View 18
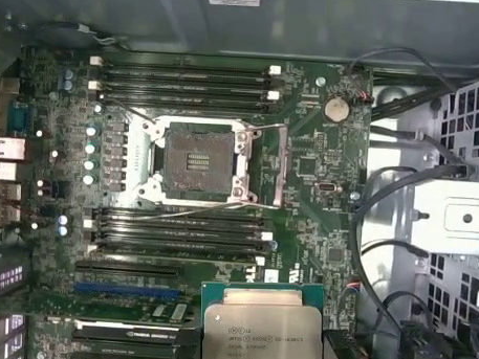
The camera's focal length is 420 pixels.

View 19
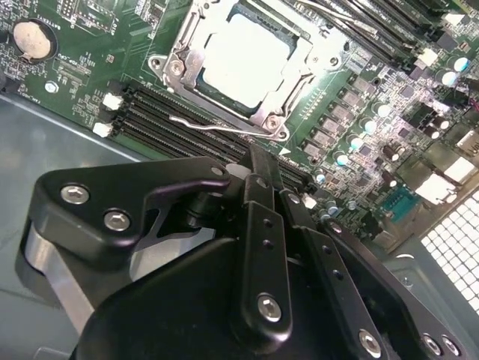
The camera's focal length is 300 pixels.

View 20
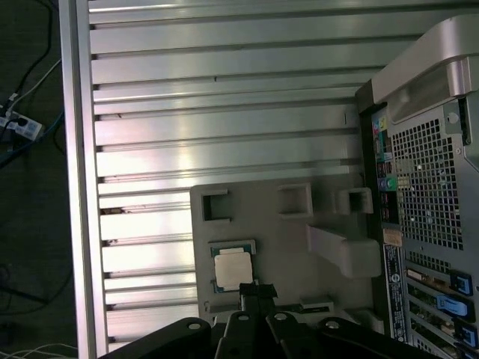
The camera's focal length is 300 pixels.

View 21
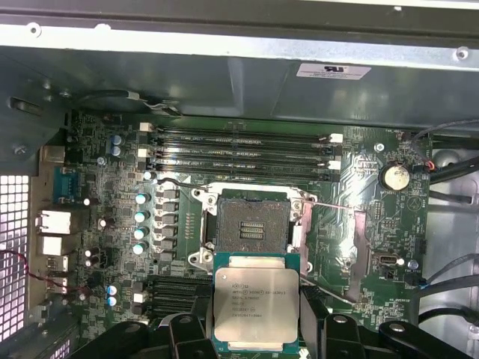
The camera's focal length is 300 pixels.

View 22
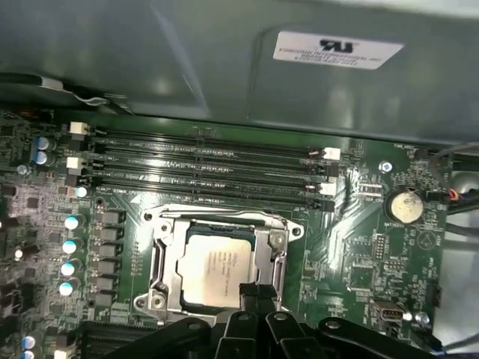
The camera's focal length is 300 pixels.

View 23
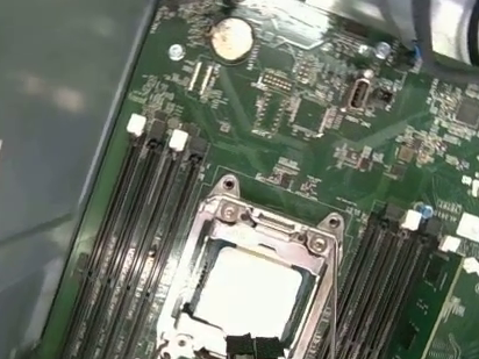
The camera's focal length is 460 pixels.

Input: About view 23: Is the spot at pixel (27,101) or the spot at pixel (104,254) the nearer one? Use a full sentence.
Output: For the spot at pixel (27,101) versus the spot at pixel (104,254), closer to the camera is the spot at pixel (27,101).
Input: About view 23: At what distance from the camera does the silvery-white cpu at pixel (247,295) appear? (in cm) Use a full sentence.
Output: The silvery-white cpu at pixel (247,295) is at a depth of 22.9 centimetres.
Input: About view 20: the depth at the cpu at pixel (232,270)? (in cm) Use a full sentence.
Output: Seen from the camera, the cpu at pixel (232,270) lies at a depth of 34.8 centimetres.
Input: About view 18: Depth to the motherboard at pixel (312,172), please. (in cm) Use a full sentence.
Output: The range from the camera to the motherboard at pixel (312,172) is 35.6 centimetres.
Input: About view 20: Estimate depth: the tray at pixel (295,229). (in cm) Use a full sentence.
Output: The distance between the lens and the tray at pixel (295,229) is 36.6 centimetres.
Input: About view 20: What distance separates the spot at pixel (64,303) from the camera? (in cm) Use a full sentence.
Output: The distance between the lens and the spot at pixel (64,303) is 114.6 centimetres.
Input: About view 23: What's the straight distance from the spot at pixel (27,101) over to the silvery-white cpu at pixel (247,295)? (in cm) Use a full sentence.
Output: In the real scene, the spot at pixel (27,101) and the silvery-white cpu at pixel (247,295) are separated by 14.1 centimetres, point to point.
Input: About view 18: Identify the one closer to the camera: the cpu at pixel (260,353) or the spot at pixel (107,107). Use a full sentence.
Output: Looking at the cpu at pixel (260,353) and the spot at pixel (107,107), what sits nearer the lens is the cpu at pixel (260,353).
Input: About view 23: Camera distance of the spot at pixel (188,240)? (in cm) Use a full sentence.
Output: Relative to the camera, the spot at pixel (188,240) sits at a depth of 23.3 centimetres.
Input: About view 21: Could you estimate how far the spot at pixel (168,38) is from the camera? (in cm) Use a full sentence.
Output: The spot at pixel (168,38) appears at a camera distance of 9.6 centimetres.
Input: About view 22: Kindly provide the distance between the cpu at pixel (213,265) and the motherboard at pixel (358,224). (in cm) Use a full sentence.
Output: The real-world distance between the cpu at pixel (213,265) and the motherboard at pixel (358,224) is approximately 9.7 centimetres.
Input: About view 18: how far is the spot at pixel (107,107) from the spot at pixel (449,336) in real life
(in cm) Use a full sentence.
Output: The spot at pixel (449,336) and the spot at pixel (107,107) are 33.5 centimetres apart.
